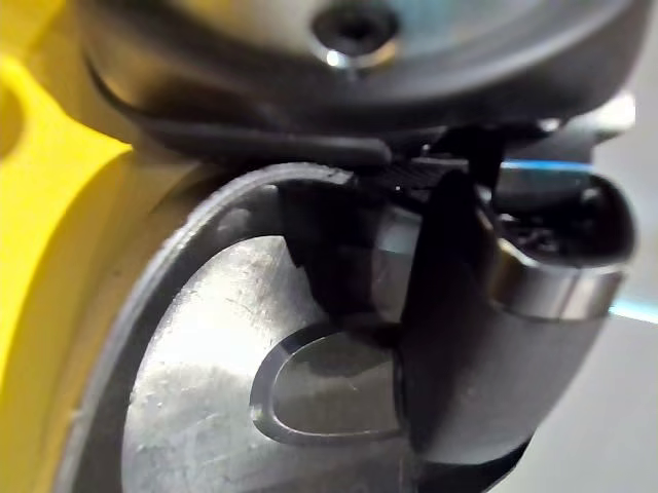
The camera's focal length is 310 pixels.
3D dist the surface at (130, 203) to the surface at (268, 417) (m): 0.08
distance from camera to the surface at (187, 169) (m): 0.07
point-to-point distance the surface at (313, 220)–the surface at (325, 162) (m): 0.02
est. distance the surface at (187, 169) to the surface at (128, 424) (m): 0.07
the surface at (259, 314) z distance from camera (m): 0.09
